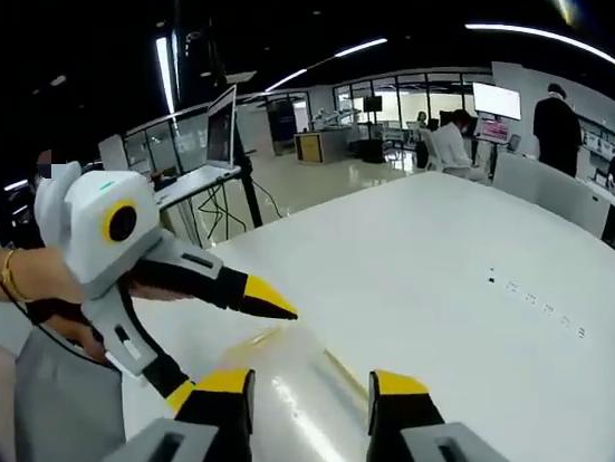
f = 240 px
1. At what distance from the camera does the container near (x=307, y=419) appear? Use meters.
0.176 meters
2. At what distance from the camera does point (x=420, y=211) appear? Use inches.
22.1 inches
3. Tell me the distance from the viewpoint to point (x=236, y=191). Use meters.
3.652 meters
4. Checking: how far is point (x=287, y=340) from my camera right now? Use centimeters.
27.2 centimeters
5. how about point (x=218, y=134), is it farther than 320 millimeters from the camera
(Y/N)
Y
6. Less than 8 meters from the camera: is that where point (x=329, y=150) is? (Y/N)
Y
